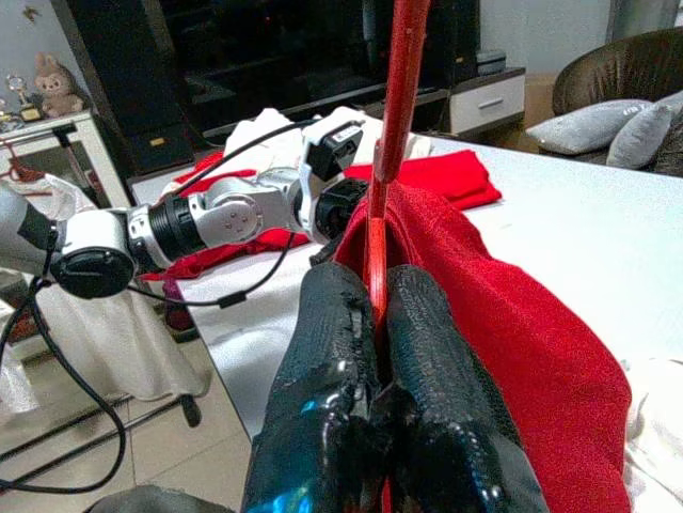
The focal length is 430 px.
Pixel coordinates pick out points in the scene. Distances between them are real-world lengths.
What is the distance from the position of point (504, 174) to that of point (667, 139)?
2.319ft

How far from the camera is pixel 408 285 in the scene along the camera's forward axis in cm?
8.1

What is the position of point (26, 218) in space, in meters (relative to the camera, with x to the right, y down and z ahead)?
(-0.248, -0.028, 0.338)

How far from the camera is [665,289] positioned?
429mm

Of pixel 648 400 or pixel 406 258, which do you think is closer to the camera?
pixel 406 258

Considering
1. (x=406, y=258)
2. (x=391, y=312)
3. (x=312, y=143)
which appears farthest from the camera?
(x=312, y=143)

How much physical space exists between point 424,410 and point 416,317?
0.66 inches

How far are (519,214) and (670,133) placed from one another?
0.839 m

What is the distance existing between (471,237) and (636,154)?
1344mm

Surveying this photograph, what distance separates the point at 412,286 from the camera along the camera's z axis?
81 mm

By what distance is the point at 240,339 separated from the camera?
0.459 meters

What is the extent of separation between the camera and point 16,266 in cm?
34.2

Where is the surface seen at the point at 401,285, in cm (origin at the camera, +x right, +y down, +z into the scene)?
(1.1, 0.6, 8.1)

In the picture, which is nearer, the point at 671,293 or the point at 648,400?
the point at 648,400

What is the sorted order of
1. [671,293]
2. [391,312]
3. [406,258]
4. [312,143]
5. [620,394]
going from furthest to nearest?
[671,293]
[312,143]
[620,394]
[406,258]
[391,312]

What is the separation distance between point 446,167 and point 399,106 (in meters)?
0.721

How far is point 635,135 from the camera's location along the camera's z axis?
47.27 inches

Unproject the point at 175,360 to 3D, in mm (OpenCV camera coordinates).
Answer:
(-490, 315, 1268)

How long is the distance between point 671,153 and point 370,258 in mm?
1403

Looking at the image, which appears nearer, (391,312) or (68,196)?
(391,312)

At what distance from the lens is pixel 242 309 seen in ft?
1.692

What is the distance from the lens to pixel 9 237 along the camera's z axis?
324 millimetres

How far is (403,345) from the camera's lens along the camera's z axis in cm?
6.7
